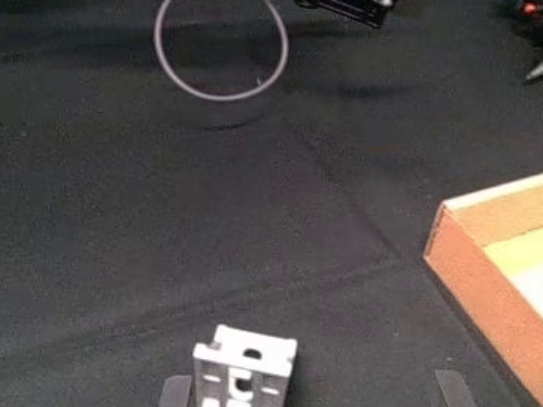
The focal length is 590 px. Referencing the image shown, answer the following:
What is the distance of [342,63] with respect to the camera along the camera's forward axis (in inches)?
17.77

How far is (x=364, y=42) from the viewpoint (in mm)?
479

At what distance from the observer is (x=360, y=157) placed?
1.209 ft

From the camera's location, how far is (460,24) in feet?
1.714

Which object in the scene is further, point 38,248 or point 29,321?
point 38,248

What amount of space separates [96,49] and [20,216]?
0.173 metres

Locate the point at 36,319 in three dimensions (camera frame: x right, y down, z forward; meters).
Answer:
(-0.106, 0.052, 0.264)

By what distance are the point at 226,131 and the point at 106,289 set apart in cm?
13.9

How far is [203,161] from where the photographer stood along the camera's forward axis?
13.86 inches

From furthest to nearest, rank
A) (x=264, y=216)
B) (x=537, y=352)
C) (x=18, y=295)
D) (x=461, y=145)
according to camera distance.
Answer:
1. (x=461, y=145)
2. (x=264, y=216)
3. (x=18, y=295)
4. (x=537, y=352)

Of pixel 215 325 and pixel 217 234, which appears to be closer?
pixel 215 325

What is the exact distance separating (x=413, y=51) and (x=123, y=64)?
9.10 inches

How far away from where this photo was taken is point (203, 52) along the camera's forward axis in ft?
1.449

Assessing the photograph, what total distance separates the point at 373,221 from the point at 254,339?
10.7cm

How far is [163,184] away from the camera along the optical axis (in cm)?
33.5

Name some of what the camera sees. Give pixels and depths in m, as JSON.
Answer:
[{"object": "angle iron", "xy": [243, 377], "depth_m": 0.210}]

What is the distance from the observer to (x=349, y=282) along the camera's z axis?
29.5cm

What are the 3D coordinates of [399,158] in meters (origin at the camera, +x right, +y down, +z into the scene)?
(0.080, -0.028, 0.371)
